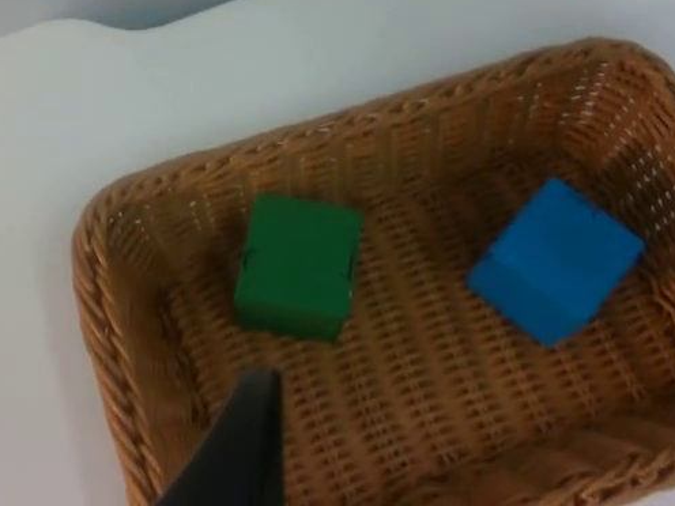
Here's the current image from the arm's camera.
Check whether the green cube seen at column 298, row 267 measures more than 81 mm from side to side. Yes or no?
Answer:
no
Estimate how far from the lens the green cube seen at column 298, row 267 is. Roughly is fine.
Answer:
approximately 35 cm
